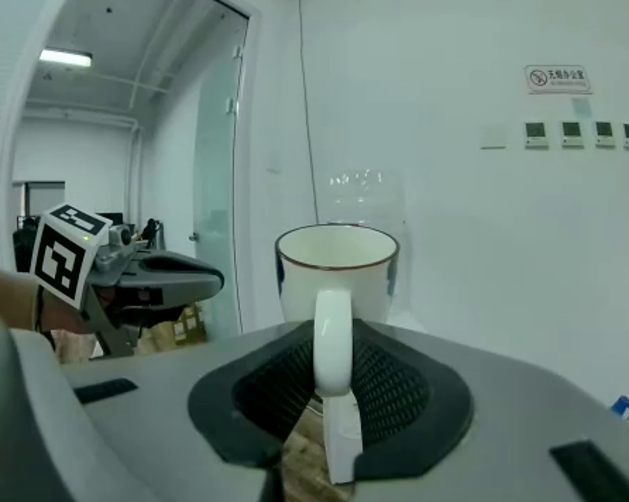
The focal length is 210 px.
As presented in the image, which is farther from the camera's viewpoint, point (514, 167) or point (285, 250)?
point (514, 167)

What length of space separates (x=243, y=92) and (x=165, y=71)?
2.943 meters

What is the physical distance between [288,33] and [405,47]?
830 millimetres

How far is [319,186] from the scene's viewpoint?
976 millimetres

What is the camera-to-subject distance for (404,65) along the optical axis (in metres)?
0.623

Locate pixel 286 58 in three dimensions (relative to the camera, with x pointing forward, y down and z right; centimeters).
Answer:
(96.3, -113.4, -19.2)

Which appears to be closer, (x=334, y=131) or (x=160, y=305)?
(x=160, y=305)

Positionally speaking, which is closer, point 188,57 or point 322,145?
point 322,145

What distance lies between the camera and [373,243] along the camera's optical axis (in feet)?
0.454

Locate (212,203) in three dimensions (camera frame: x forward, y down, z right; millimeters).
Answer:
(1216, -271, -624)

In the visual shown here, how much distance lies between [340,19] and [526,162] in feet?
3.739

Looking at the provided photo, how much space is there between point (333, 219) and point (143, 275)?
18.90 inches

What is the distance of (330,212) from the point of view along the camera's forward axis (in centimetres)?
60.5

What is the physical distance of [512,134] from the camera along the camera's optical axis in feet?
1.527

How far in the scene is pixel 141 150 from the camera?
3.087 metres

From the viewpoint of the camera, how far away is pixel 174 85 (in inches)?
90.01

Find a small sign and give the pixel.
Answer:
[560,79]

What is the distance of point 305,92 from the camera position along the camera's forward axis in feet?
3.049
